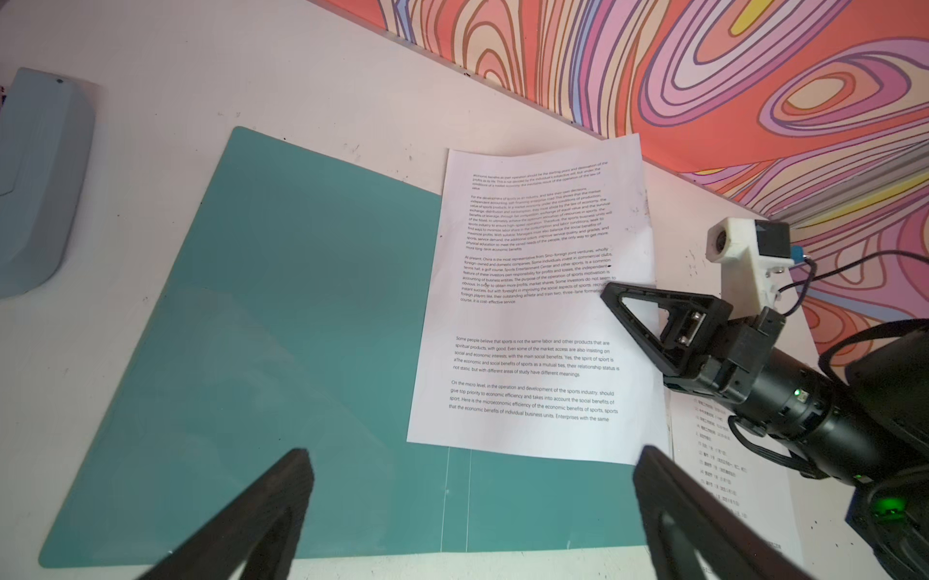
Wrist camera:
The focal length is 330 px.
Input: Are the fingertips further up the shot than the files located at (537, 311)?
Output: no
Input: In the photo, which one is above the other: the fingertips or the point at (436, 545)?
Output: the fingertips
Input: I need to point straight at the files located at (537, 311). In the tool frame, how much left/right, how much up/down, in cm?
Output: 7.1cm right, then 7.3cm down
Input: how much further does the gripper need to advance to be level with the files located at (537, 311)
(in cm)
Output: 20.7cm
